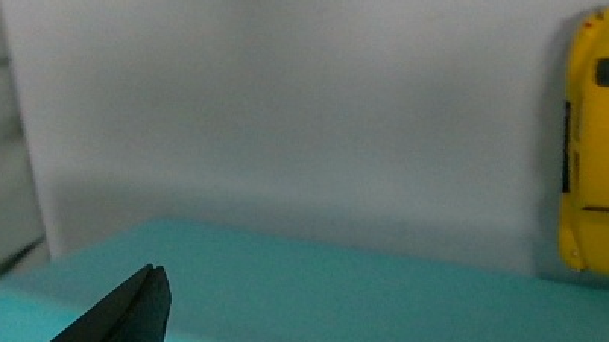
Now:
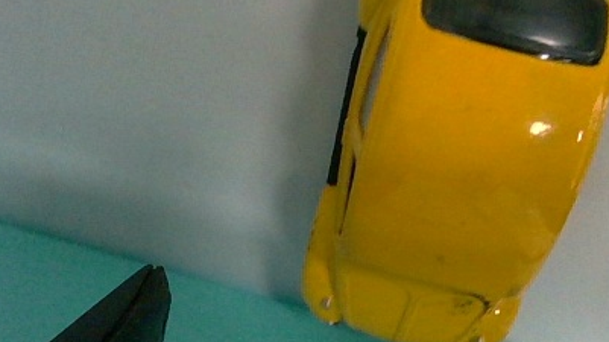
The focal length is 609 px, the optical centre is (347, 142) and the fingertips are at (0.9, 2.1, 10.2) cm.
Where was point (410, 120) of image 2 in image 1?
[600, 127]
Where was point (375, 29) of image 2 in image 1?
[575, 98]
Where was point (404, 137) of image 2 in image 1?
[599, 135]
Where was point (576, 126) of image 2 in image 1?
out of view
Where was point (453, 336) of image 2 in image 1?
out of view
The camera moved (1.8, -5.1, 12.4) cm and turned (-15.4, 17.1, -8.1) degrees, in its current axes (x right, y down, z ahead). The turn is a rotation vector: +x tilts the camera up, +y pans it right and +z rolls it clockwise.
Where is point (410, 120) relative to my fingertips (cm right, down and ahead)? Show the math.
In image 1: (600, 127)
Lens distortion: small
Corrected for the turn = (600, 127) rotated by (15.4, -17.1, 8.1) degrees = (421, -12)
Parallax in y = -12 − 120 = -132 px
Pixels from centre = -12 − 142 = -154 px
Depth = (focal length × move down − pixels from centre × move ahead) / parallax = (609 × (-5.1) − (-154) × 12.4) / (-132) = (-3105.9 − (-1909.6)) / (-132) = -1196.3 / (-132) = 9.1 cm
Right of the camera = (x − centre x) × depth / focal length = (410 − 347) × 9.1 / 609 = 0.9 cm
Down from the camera = (y − centre y) × depth / focal length = (120 − 142) × 9.1 / 609 = -0.3 cm
Offset = (right, down, depth) − fingertips = (0.9, -0.3, 9.1) − (0.9, 2.1, 10.2) = (0.0, -2.4, -1.1) cm
If I closed now, would that point be between the fingertips? no
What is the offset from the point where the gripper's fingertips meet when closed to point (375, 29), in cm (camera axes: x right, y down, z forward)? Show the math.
In image 1: (575, 98)
Lens distortion: small
Corrected for the turn = (575, 98) rotated by (15.4, -17.1, 8.1) degrees = (405, -46)
Parallax in y = -46 − 29 = -75 px
Pixels from centre = -46 − 142 = -188 px
Depth = (focal length × move down − pixels from centre × move ahead) / parallax = (609 × (-5.1) − (-188) × 12.4) / (-75) = (-3105.9 − (-2331.2)) / (-75) = -774.7 / (-75) = 10.3 cm
Right of the camera = (x − centre x) × depth / focal length = (375 − 347) × 10.3 / 609 = 0.5 cm
Down from the camera = (y − centre y) × depth / focal length = (29 − 142) × 10.3 / 609 = -1.9 cm
Offset = (right, down, depth) − fingertips = (0.5, -1.9, 10.3) − (0.9, 2.1, 10.2) = (-0.4, -4.0, 0.1) cm
If I closed now, would that point be between the fingertips? no
